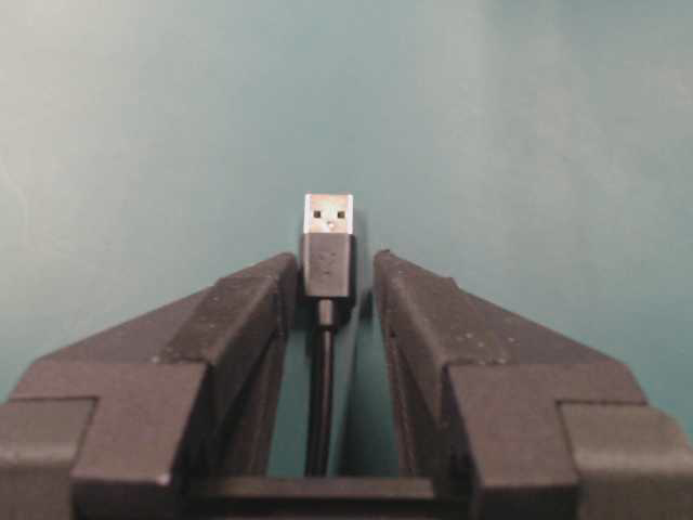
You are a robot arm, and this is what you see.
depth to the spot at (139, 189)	0.159 m
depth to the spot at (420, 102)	0.165 m
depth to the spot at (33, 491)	0.066 m
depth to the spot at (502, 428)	0.073 m
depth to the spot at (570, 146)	0.159 m
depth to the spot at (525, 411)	0.076 m
